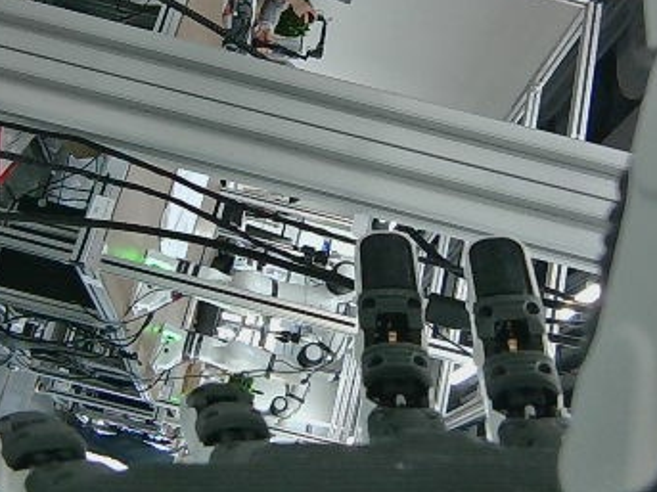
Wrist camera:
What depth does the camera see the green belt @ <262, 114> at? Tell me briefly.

No green belt in view, so I can't say.

From the camera, how far is the aluminium rail @ <175, 98>? Tell me briefly.

Roughly 0.439 m.

